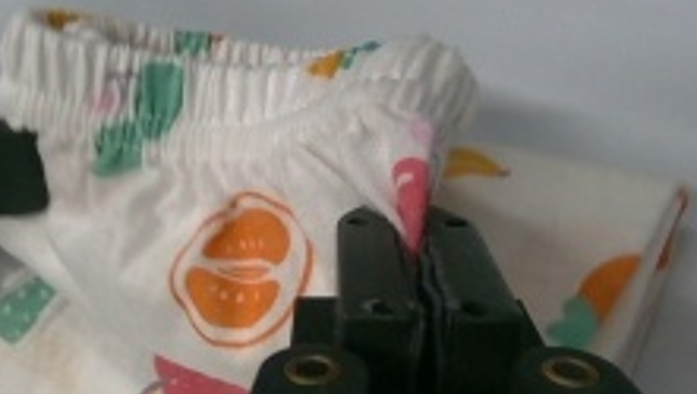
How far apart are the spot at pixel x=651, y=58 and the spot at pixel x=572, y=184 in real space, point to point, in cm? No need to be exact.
6 cm or so.

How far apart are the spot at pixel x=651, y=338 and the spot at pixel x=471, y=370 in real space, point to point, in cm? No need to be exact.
6 cm or so.

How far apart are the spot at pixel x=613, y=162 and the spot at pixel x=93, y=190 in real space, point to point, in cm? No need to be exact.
11 cm or so.

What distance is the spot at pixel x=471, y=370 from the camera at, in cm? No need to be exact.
I'd estimate 7 cm.

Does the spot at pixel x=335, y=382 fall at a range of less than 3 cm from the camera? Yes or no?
no

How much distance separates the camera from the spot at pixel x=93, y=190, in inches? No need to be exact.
6 in, roughly.

